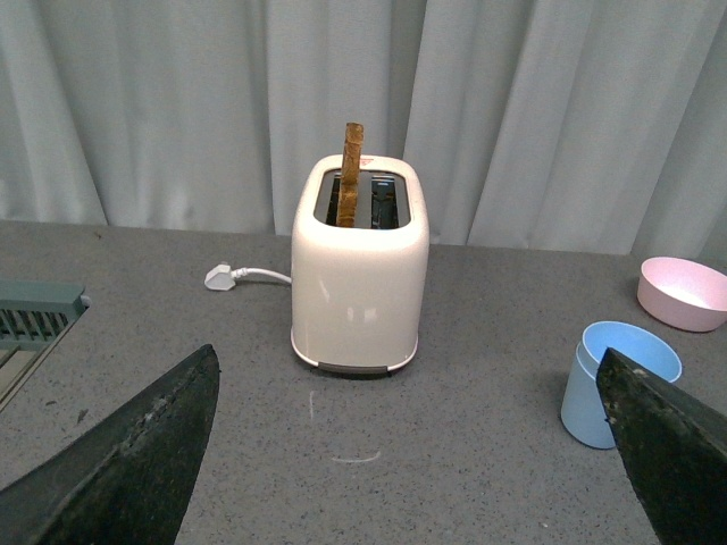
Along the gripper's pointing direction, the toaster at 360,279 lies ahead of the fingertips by 10.5in.
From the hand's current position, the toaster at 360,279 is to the left.
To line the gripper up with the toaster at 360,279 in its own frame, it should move 0.5in left and 5.3in down.
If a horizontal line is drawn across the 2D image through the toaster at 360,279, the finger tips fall below it.
